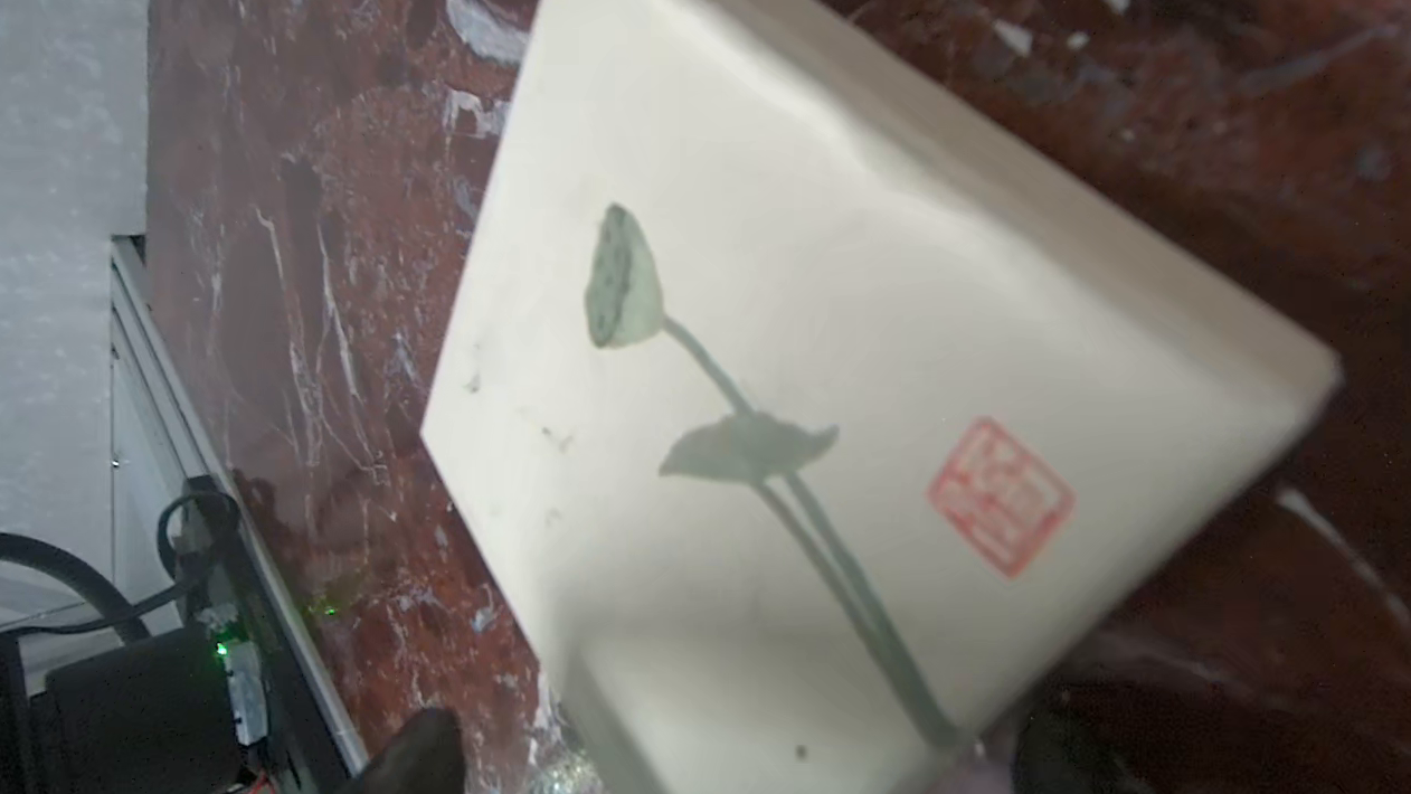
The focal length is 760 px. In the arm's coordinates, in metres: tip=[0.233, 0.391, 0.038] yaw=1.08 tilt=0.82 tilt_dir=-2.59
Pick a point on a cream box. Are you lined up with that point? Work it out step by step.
Cream box: pixel (801, 285)
Spot straight below the gripper: (737, 741)
Offset right in the picture: about 0.019 m
Offset up in the picture: about 0.054 m
Picture right, in the arm's axes = (cos(yaw), sin(yaw)) = (cos(1.08), sin(1.08)) = (0.471, 0.882)
Picture up, in the arm's axes = (-sin(yaw), cos(yaw)) = (-0.882, 0.471)
Move = offset right * picture right + offset up * picture up = 0.019 * (0.471, 0.882) + 0.054 * (-0.882, 0.471) = (-0.039, 0.042) m
New position = tip + move = (0.233, 0.391) + (-0.039, 0.042) = (0.194, 0.433) m
Length of the move = sqrt((-0.039)^2 + 0.042^2) = 0.057 m
Lined up (within 0.02 m)? 0.057 >= 0.02, so no
